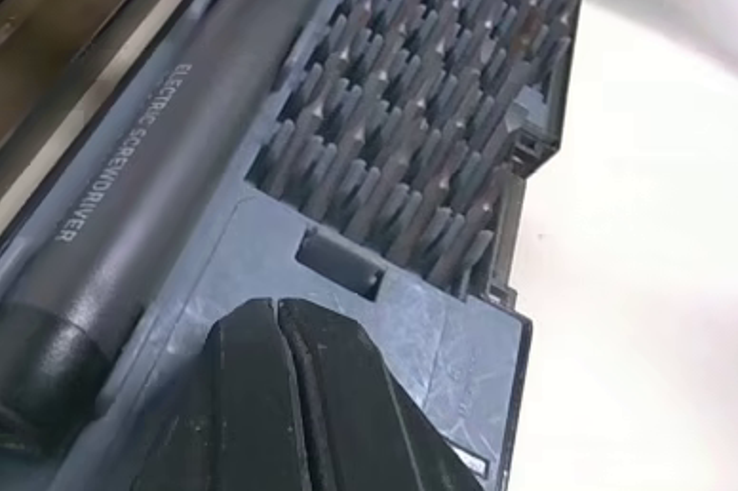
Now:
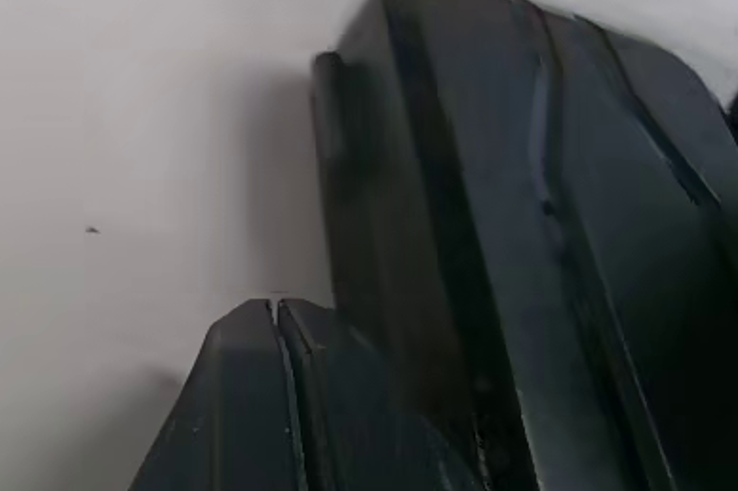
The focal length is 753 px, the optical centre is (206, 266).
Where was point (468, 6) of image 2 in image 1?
out of view
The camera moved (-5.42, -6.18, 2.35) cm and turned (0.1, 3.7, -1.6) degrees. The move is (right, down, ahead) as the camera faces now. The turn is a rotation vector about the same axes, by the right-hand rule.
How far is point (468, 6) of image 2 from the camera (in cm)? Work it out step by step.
Match in image 1: out of view, so can't triangulate
Depth ≈ 12.5 cm
